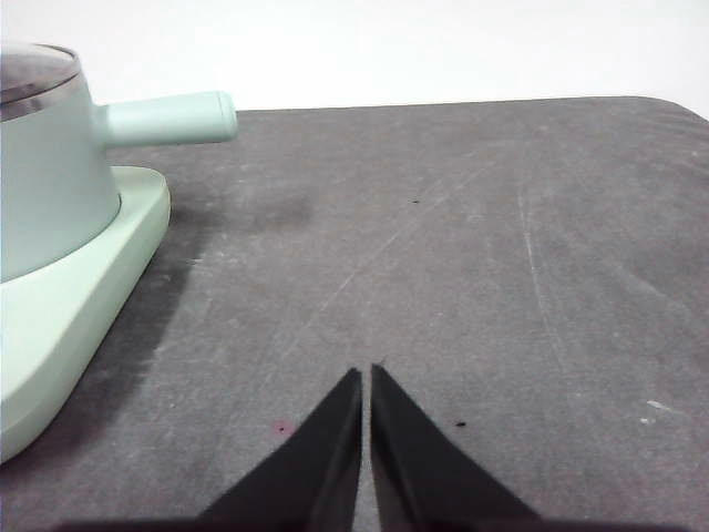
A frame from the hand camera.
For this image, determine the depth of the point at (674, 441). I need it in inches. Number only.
9.5
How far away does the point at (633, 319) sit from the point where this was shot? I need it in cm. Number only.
31.4
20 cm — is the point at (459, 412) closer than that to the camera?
no
